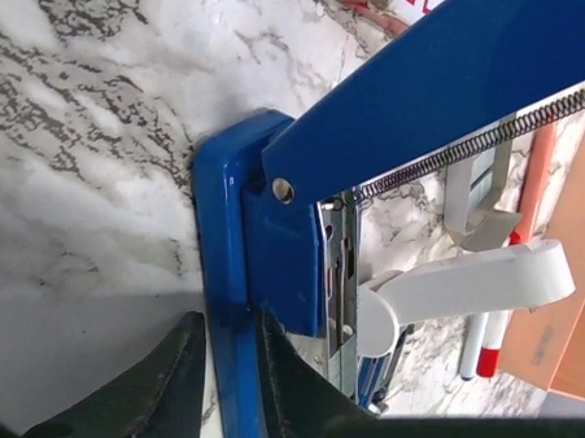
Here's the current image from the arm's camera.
Tell me the distance from the viewpoint to pixel (522, 394). In metres, please. Roughly is fine.
Answer:
~0.60 m
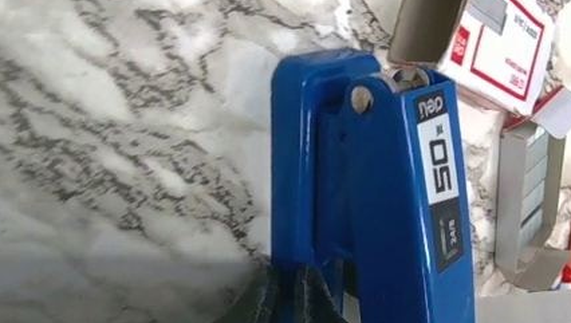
Tell me the distance from the viewpoint to pixel (455, 130). In metres, please. Roughly is fine.
Answer:
~0.12 m
